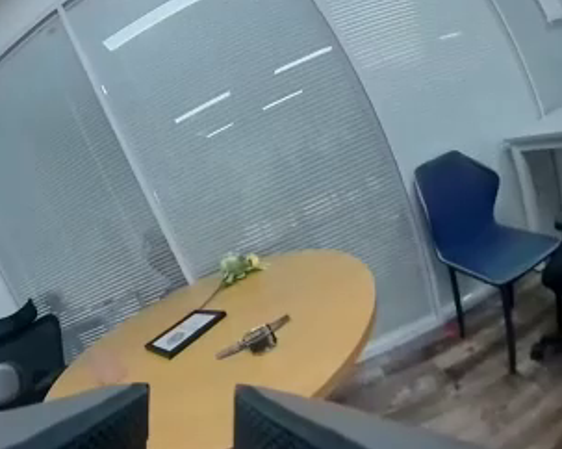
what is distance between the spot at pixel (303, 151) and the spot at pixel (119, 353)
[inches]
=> 42.1 inches
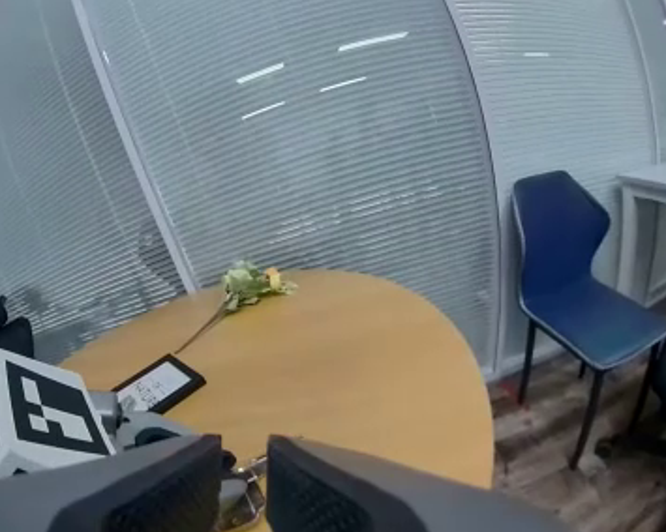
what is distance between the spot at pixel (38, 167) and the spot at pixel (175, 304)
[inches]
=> 30.3 inches
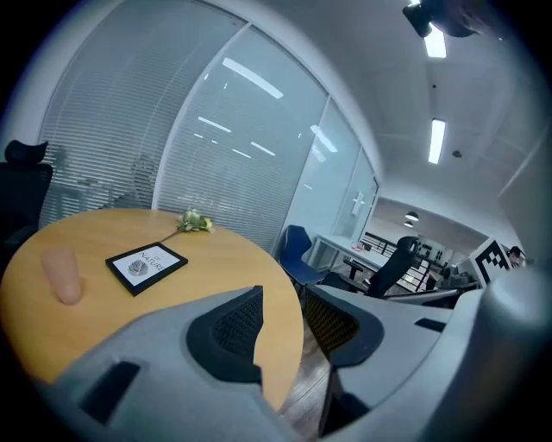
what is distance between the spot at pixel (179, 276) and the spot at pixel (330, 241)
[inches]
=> 64.3 inches
